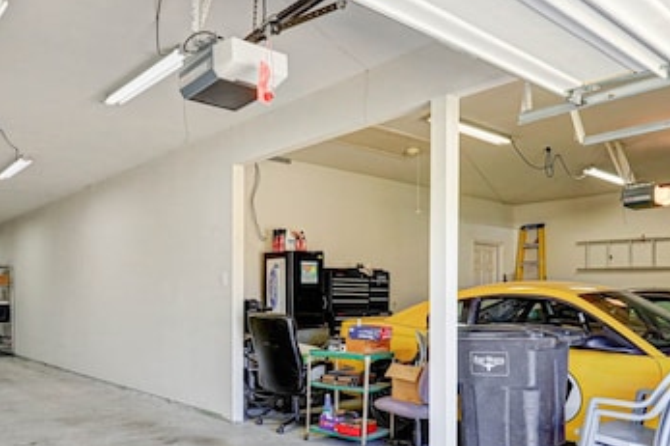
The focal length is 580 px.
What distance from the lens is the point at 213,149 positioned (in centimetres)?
593

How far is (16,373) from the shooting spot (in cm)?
850

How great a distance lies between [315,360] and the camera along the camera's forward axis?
16.3 ft

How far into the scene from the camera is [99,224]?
796cm

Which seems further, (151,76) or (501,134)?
(501,134)

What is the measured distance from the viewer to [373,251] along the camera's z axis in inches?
316

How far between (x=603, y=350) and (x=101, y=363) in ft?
21.0

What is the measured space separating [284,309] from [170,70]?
2937mm

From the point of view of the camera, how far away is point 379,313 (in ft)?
23.7

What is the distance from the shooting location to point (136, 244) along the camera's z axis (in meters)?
7.04

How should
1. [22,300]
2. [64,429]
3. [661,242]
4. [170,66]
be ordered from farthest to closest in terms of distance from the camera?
[22,300]
[661,242]
[64,429]
[170,66]

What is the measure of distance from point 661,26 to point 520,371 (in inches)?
74.5

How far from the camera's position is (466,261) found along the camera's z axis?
378 inches

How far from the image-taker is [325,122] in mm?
4784

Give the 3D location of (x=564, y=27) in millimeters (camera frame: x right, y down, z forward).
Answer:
(920, -775, 2612)

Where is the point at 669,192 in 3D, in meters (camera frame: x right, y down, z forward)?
(3.56, -0.28, 6.78)

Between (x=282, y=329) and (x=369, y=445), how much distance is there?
1.19 meters

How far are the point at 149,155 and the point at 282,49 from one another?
3241 millimetres

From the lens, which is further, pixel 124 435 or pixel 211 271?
pixel 211 271

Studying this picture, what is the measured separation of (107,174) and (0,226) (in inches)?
233

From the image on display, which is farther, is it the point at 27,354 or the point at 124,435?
the point at 27,354

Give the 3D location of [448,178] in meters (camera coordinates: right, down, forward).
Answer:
(0.69, -0.25, 3.78)

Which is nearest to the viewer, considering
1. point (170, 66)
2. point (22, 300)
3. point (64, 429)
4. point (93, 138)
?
point (170, 66)
